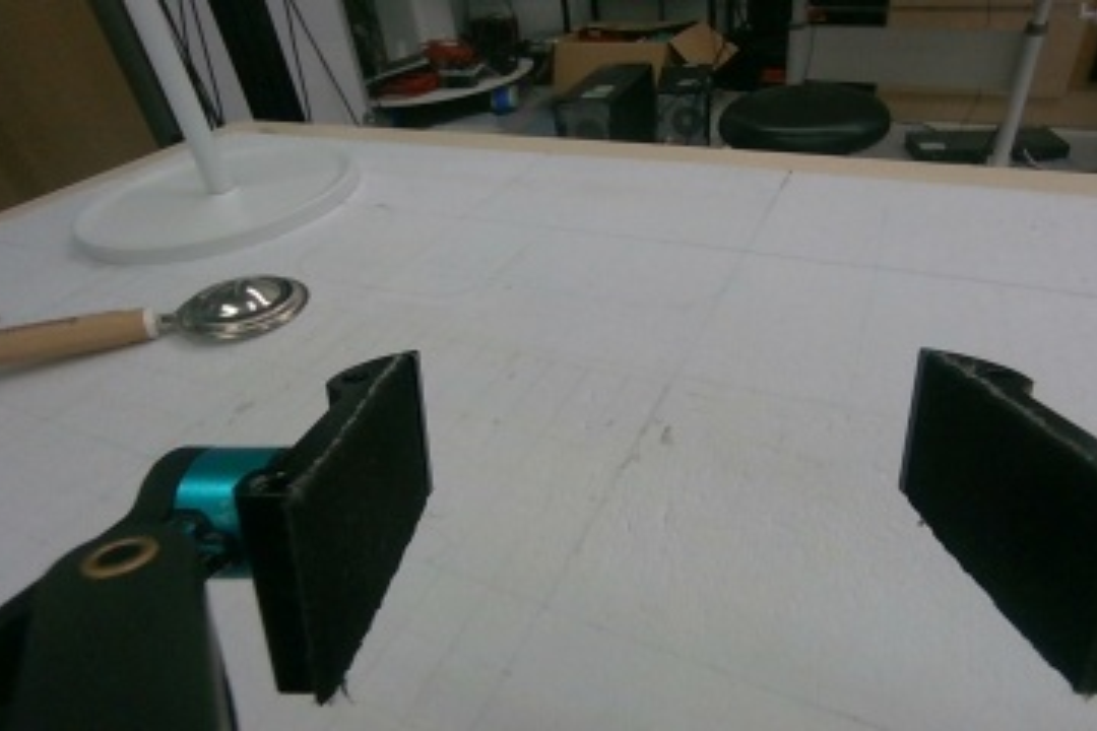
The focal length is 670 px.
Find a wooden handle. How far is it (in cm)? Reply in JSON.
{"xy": [56, 339], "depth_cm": 35.0}
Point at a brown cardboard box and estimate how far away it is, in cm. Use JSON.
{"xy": [699, 47], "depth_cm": 264.7}
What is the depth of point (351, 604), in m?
0.07
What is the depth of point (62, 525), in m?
0.26
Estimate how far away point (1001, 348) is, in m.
0.30
